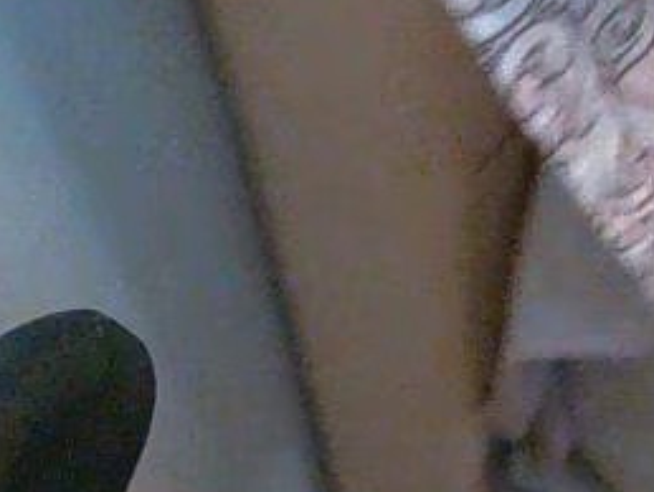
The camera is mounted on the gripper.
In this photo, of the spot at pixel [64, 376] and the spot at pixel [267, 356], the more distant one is the spot at pixel [267, 356].
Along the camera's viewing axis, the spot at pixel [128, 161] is 49 cm out.
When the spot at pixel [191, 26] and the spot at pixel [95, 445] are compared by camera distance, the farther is the spot at pixel [191, 26].
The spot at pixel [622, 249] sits 30 cm from the camera.
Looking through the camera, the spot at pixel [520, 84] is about 27 cm away.
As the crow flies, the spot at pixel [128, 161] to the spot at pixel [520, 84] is 26 cm.
